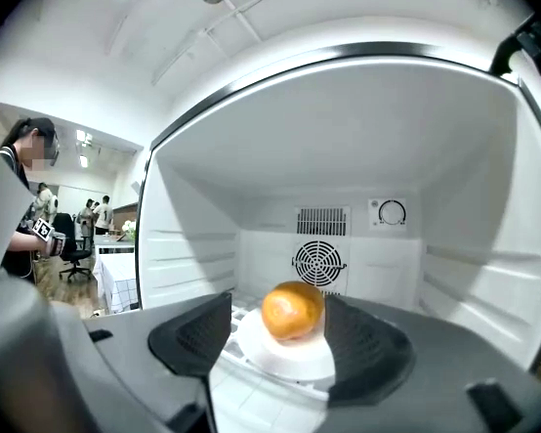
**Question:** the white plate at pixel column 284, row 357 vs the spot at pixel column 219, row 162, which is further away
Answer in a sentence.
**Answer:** The farther one is the spot at pixel column 219, row 162.

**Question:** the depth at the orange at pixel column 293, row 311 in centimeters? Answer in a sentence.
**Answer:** It's roughly 14.0 centimetres from the lens.

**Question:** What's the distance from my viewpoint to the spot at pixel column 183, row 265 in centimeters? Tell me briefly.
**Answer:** Looks like 20.7 centimetres.

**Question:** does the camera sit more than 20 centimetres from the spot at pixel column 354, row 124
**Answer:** No

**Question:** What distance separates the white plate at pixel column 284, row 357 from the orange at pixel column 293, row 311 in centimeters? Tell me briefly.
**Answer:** Roughly 5.2 centimetres in a straight line.

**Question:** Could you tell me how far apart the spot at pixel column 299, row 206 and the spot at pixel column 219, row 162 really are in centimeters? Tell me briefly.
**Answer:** 16.6 centimetres or so.

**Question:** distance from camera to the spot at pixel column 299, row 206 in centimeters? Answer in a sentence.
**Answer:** I'd say 28.3 centimetres.

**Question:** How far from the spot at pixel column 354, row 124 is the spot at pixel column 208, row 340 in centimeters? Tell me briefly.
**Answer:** Around 17.7 centimetres, point to point.

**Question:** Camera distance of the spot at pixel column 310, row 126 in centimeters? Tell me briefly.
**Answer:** Somewhere near 11.4 centimetres.

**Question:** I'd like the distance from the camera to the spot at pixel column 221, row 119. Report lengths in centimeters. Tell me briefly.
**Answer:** Close to 11.5 centimetres.

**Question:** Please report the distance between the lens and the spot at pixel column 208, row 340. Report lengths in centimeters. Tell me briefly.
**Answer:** Maybe 5.9 centimetres.

